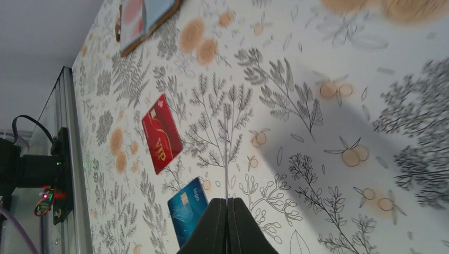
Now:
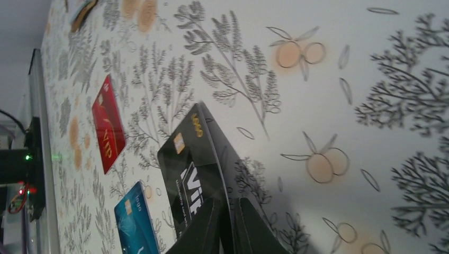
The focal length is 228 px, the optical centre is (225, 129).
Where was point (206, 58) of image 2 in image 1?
[264, 87]
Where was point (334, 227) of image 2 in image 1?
[361, 192]
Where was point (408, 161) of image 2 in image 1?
[402, 150]
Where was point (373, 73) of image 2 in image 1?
[381, 103]
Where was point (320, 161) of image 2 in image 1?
[350, 153]
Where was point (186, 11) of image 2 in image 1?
[245, 54]
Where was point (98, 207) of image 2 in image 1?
[146, 203]
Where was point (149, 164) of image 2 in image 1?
[207, 163]
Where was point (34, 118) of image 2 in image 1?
[63, 128]
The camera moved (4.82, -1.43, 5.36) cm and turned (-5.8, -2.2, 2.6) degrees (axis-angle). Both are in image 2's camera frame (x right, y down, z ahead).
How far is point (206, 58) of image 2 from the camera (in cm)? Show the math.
Same point in image 1: (264, 87)
Lens distortion: small
Without the rotation = (264, 87) rotated by (5.8, 2.2, -2.6) degrees = (272, 60)
Shift in x = 272 − 206 = 66 px
Pixels from centre = 272 − 225 = 47 px
Depth = (focal length × move right − pixels from centre × move ahead) / shift = (228 × 4.82 − 47 × 5.36) / 66 = (1098.96 − 251.92) / 66 = 847.04 / 66 = 12.8 cm
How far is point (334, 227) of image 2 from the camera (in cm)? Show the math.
Same point in image 1: (361, 192)
Lens distortion: small
Without the rotation = (361, 192) rotated by (5.8, 2.2, -2.6) degrees = (372, 163)
Shift in y = 163 − 227 = -64 px
Pixels from centre = 163 − 129 = 34 px
Depth = (focal length × move down − pixels from centre × move ahead) / shift = (228 × (-1.43) − 34 × 5.36) / (-64) = (-326.04 − 182.24) / (-64) = -508.28 / (-64) = 7.9 cm
